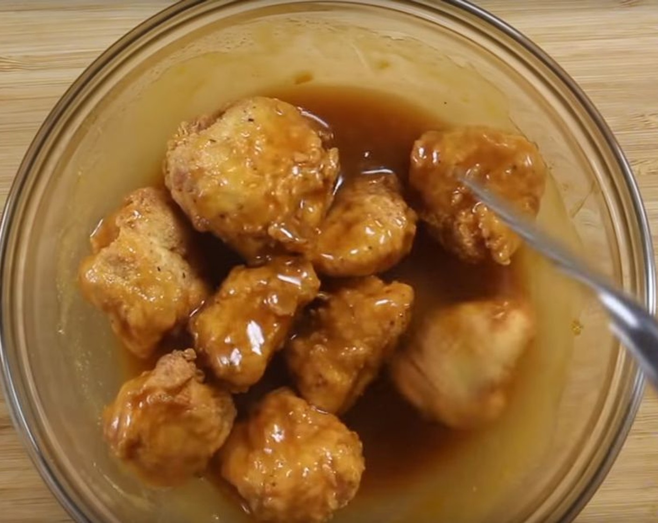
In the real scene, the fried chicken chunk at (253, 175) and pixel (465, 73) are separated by ten centimetres, point to point.
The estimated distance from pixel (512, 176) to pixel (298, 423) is ten centimetres.
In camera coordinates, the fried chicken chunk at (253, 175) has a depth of thirty-nine centimetres.
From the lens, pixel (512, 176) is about forty-one centimetres away.
